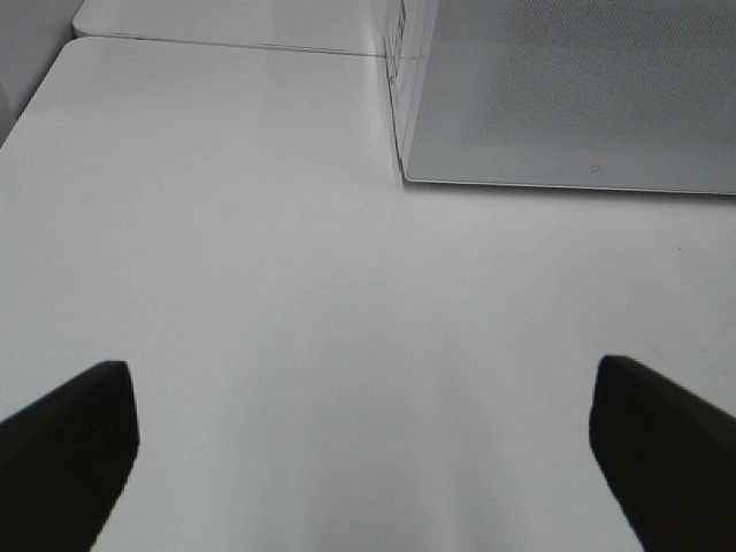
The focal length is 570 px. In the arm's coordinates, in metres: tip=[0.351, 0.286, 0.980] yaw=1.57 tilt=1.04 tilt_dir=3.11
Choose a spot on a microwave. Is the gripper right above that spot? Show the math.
Microwave: pixel (610, 94)
Going straight down, the gripper lands: below the image
Offset right in the image ≈ 0.214 m
Offset up in the image ≈ 0.342 m
Image right, in the arm's axes = (cos(yaw), sin(yaw)) = (cos(1.57), sin(1.57)) = (0.001, 1.000)
Image up, in the arm's axes = (-sin(yaw), cos(yaw)) = (-1.000, 0.001)
Move = offset right × image right + offset up × image up = 0.214 × (0.001, 1.000) + 0.342 × (-1.000, 0.001) = (-0.342, 0.214) m
Target = tip + move = (0.351, 0.286) + (-0.342, 0.214) = (0.009, 0.500) m
Length of the move = √((-0.342)² + 0.214²) = 0.403 m
Lined up (within 0.02 m)? 0.403 ≥ 0.02, so no
